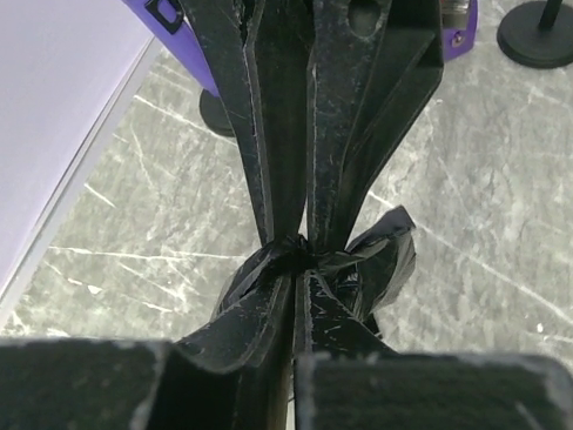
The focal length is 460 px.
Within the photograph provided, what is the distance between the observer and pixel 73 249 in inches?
23.09

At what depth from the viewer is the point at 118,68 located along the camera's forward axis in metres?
0.715

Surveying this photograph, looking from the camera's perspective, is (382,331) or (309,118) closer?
(309,118)

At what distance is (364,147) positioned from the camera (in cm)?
13.4

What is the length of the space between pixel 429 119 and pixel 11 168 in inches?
20.65

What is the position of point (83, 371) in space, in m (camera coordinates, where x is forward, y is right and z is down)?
(0.034, -0.015, 0.011)

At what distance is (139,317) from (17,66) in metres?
0.335

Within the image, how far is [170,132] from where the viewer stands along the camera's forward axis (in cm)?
63.5

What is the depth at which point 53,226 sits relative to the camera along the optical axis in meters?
0.620

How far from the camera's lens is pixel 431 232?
494 millimetres

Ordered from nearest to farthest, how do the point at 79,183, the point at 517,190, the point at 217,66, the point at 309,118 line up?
the point at 217,66
the point at 309,118
the point at 517,190
the point at 79,183

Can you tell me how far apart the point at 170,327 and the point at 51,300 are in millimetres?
161

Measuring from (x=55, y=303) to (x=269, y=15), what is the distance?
21.29 inches

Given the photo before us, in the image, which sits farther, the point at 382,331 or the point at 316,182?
the point at 382,331

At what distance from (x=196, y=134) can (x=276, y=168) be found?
51.3 centimetres

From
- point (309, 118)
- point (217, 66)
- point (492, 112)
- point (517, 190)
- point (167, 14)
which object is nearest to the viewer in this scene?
point (217, 66)

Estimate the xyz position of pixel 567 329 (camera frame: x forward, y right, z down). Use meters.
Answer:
(0.422, 0.270, 0.110)

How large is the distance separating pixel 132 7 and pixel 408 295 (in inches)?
15.11

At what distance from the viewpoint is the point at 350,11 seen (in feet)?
0.318

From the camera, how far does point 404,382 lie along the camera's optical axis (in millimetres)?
32

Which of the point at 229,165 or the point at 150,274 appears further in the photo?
the point at 229,165

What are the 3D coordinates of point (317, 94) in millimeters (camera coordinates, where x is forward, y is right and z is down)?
(111, 8, -29)

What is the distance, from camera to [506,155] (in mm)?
514
